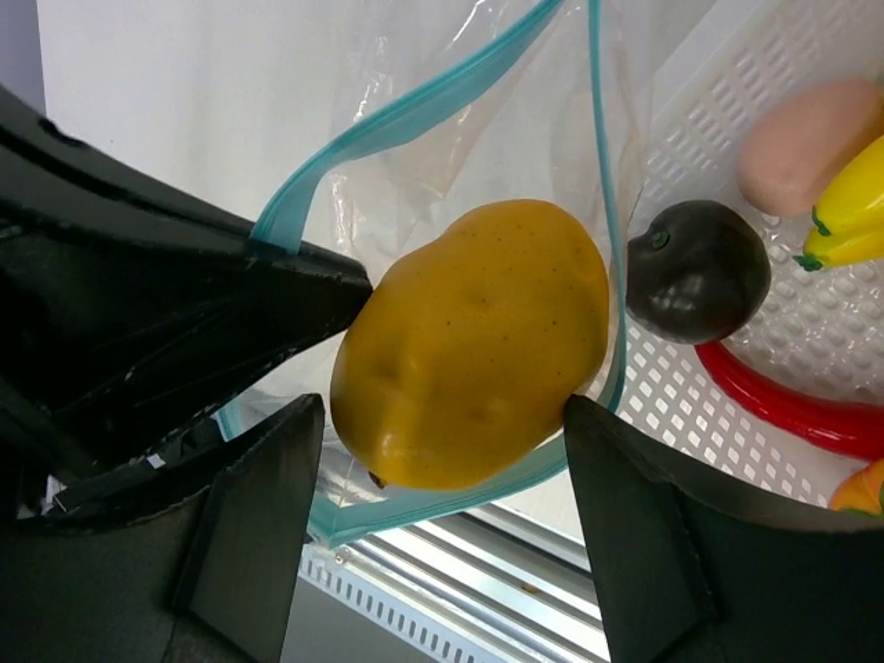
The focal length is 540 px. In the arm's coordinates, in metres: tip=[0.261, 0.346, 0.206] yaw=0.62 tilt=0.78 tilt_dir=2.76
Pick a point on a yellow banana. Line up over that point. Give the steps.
Yellow banana: at (850, 207)
Spot straight below the gripper: (441, 407)
Gap right in the image ~ 0.102 m
Gap up in the image ~ 0.053 m
Image right, in the arm's axes = (cos(yaw), sin(yaw)) = (cos(0.62), sin(0.62)) = (0.814, 0.581)
Image up, in the arm's axes = (-sin(yaw), cos(yaw)) = (-0.581, 0.814)
Move = gap right * image right + gap up * image up = 0.102 * (0.814, 0.581) + 0.053 * (-0.581, 0.814) = (0.052, 0.102) m
New position = tip + move = (0.261, 0.346) + (0.052, 0.102) = (0.313, 0.448) m
Length of the move = sqrt(0.052**2 + 0.102**2) = 0.114 m
Already lined up (within 0.02 m)? 0.114 >= 0.02, so no
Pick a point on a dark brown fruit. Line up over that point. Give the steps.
Dark brown fruit: at (698, 270)
Spot straight below the gripper: (441, 407)
Gap right in the image ~ 0.054 m
Gap up in the image ~ 0.027 m
Image right, in the arm's axes = (cos(yaw), sin(yaw)) = (cos(0.62), sin(0.62)) = (0.814, 0.581)
Image up, in the arm's axes = (-sin(yaw), cos(yaw)) = (-0.581, 0.814)
Move = gap right * image right + gap up * image up = 0.054 * (0.814, 0.581) + 0.027 * (-0.581, 0.814) = (0.028, 0.053) m
New position = tip + move = (0.261, 0.346) + (0.028, 0.053) = (0.289, 0.399) m
Length of the move = sqrt(0.028**2 + 0.053**2) = 0.060 m
Already lined up (within 0.02 m)? 0.060 >= 0.02, so no
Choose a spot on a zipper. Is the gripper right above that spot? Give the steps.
Zipper: at (416, 116)
Spot straight below the gripper: (441, 407)
Gap right in the image ~ -0.004 m
Gap up in the image ~ 0.075 m
Image right, in the arm's axes = (cos(yaw), sin(yaw)) = (cos(0.62), sin(0.62)) = (0.814, 0.581)
Image up, in the arm's axes = (-sin(yaw), cos(yaw)) = (-0.581, 0.814)
Move = gap right * image right + gap up * image up = -0.004 * (0.814, 0.581) + 0.075 * (-0.581, 0.814) = (-0.047, 0.059) m
New position = tip + move = (0.261, 0.346) + (-0.047, 0.059) = (0.214, 0.405) m
Length of the move = sqrt((-0.047)**2 + 0.059**2) = 0.075 m
Lined up (within 0.02 m)? 0.075 >= 0.02, so no
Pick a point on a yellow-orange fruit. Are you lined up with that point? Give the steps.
Yellow-orange fruit: at (470, 339)
Spot straight below the gripper: (441, 407)
Gap right in the image ~ 0.015 m
Gap up in the image ~ 0.023 m
Image right, in the arm's axes = (cos(yaw), sin(yaw)) = (cos(0.62), sin(0.62)) = (0.814, 0.581)
Image up, in the arm's axes = (-sin(yaw), cos(yaw)) = (-0.581, 0.814)
Move = gap right * image right + gap up * image up = 0.015 * (0.814, 0.581) + 0.023 * (-0.581, 0.814) = (-0.001, 0.027) m
New position = tip + move = (0.261, 0.346) + (-0.001, 0.027) = (0.260, 0.373) m
Length of the move = sqrt((-0.001)**2 + 0.027**2) = 0.027 m
Lined up (within 0.02 m)? 0.027 >= 0.02, so no
